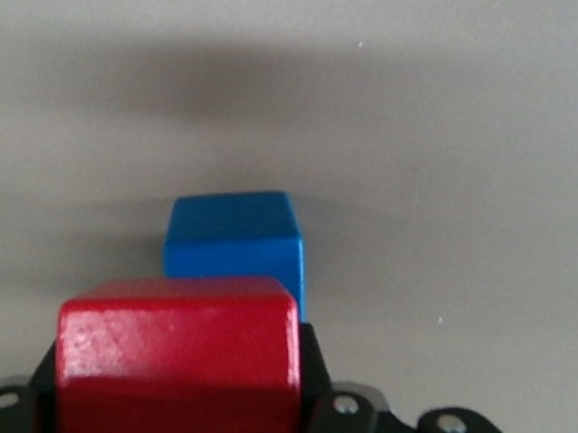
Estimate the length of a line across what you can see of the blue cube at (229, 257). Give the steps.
Real size ≈ 5.0 cm
Endpoints: (162, 257), (305, 257)
Size in the image = 305 - 162 = 143 px
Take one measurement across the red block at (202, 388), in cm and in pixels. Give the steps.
Real size ≈ 5.1 cm
Endpoints: (56, 388), (299, 388)
Size in the image = 299 - 56 = 243 px
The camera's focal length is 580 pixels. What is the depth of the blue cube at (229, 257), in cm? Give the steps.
Depth = focal length × real size / size in the image = 580 × 5.0 / 143 = 20.3 cm
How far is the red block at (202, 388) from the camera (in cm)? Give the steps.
Depth = focal length × real size / size in the image = 580 × 5.1 / 243 = 12.2 cm
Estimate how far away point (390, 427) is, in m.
0.11
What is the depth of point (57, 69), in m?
0.23
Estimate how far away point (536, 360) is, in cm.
27.2
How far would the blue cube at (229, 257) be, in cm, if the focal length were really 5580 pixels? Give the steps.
Depth = focal length × real size / size in the image = 5580 × 5.0 / 143 = 195.1 cm
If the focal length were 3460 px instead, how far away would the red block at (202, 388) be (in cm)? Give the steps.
Depth = focal length × real size / size in the image = 3460 × 5.1 / 243 = 72.6 cm
